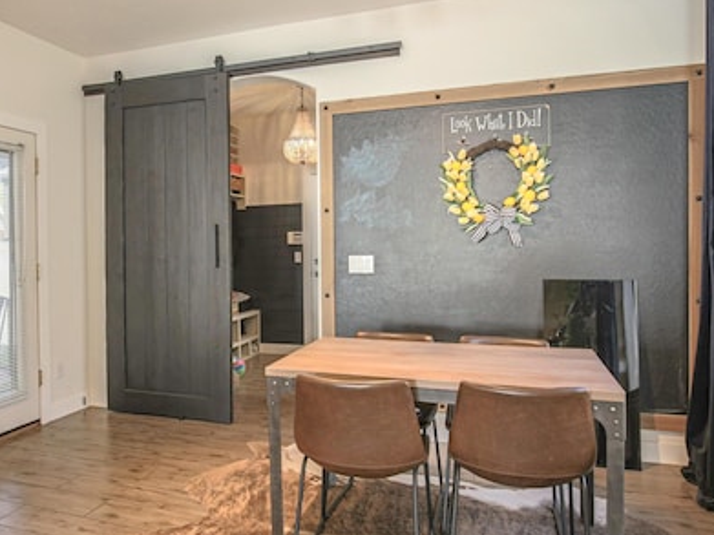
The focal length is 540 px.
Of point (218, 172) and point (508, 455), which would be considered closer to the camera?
point (508, 455)

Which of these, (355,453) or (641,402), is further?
(641,402)

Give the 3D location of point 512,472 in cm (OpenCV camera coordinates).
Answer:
(53, 72, 202)

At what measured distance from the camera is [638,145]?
11.5ft

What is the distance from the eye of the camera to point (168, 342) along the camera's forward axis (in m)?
4.09

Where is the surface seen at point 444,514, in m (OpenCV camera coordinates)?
(0.39, 1.14, 2.59)

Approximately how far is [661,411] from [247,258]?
467cm

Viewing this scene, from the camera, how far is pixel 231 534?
243cm

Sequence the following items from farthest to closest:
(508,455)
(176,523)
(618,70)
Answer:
(618,70), (176,523), (508,455)

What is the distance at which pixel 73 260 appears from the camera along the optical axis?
13.8ft

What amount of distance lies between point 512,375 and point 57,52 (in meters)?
4.08

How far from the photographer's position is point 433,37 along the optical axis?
3.73m

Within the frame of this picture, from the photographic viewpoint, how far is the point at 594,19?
3542mm

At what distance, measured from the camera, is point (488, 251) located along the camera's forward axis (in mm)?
3671

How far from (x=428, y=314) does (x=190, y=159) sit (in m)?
2.10

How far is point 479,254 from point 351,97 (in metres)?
1.40

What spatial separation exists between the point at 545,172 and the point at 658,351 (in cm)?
125

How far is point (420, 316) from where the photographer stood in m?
3.77

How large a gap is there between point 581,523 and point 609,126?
225 centimetres

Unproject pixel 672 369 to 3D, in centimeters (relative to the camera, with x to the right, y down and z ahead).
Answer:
(182, 60, 352)

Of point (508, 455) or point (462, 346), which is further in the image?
point (462, 346)

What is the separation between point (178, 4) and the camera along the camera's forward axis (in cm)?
346

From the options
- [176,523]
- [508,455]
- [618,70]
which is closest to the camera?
[508,455]
